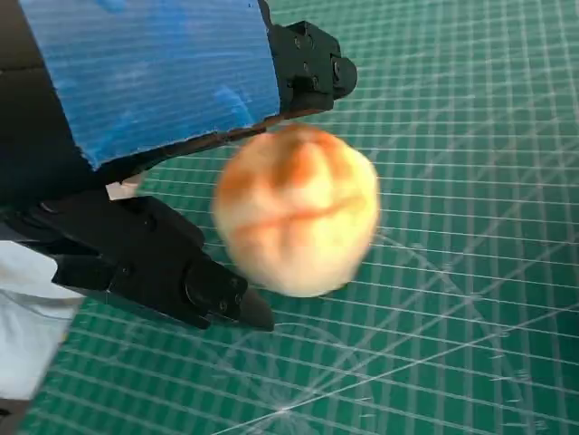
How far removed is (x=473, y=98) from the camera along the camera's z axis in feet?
0.603

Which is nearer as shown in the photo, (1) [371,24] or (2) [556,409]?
(2) [556,409]

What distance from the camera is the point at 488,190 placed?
0.511 feet

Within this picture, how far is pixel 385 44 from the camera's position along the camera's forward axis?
0.732ft

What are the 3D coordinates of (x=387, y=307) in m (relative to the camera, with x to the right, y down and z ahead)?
(0.040, 0.035, 0.142)

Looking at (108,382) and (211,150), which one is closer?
(108,382)

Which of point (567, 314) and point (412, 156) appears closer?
point (567, 314)

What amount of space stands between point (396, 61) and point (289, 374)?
185 millimetres

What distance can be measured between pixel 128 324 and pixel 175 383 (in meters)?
0.040

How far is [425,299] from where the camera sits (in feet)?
0.458

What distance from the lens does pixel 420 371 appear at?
0.128 metres

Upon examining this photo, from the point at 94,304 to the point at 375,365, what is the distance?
141mm

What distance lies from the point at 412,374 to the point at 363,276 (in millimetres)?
42

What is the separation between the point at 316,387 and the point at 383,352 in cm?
2.8

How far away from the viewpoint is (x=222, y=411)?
138mm

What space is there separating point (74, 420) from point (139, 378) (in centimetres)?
3.2

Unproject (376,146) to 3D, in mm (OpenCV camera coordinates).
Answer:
(46, -38, 184)

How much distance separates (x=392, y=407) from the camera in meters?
0.124

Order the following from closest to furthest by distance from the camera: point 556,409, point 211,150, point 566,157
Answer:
point 556,409 < point 566,157 < point 211,150

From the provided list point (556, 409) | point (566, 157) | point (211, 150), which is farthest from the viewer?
point (211, 150)

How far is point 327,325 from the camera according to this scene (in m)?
0.144

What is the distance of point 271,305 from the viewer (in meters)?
0.155

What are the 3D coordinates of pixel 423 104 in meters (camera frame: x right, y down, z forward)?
(0.073, -0.062, 0.190)
